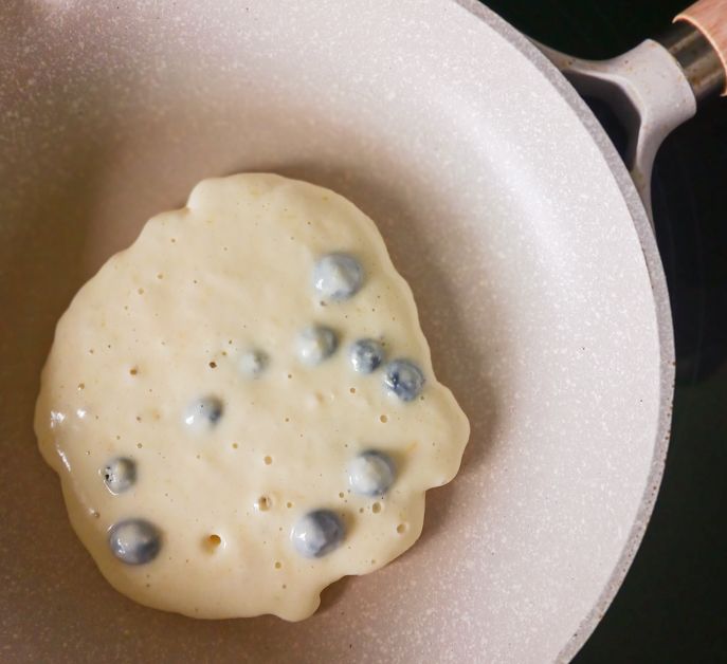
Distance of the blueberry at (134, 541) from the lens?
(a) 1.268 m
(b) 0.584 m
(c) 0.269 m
(c) 0.269 m
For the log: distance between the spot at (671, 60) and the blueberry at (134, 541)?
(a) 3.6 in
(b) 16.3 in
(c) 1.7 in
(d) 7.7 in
(d) 7.7 in
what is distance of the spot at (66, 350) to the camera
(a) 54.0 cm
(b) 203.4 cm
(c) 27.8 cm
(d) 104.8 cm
(c) 27.8 cm
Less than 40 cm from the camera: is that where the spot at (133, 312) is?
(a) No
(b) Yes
(b) Yes
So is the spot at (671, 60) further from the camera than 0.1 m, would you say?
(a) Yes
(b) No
(a) Yes
